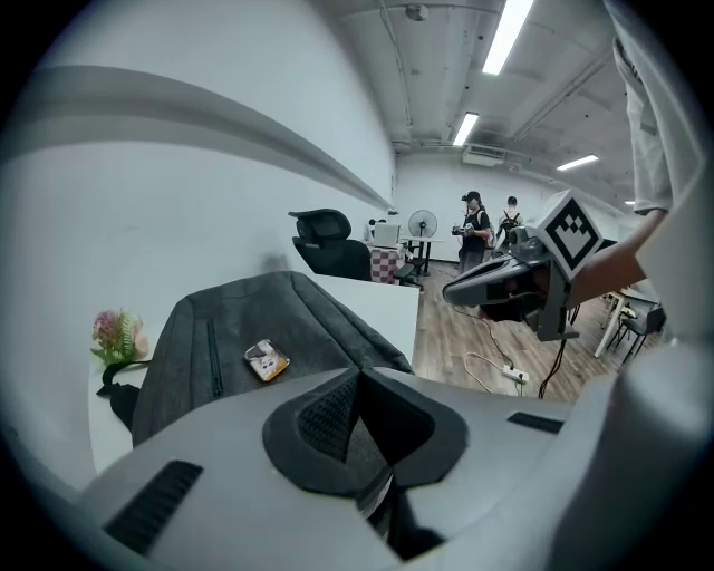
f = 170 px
[request] Is the point at (509,334) or the point at (264,146) the nearer one?
[reply] the point at (264,146)
[request] For this image, determine the depth of the point at (272,245).
[reply] 900 mm
[request] At which pixel can you see the short pocket zipper, and how far away, in millimeters?
[reply] (213,358), 191 mm
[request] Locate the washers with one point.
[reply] washers not found
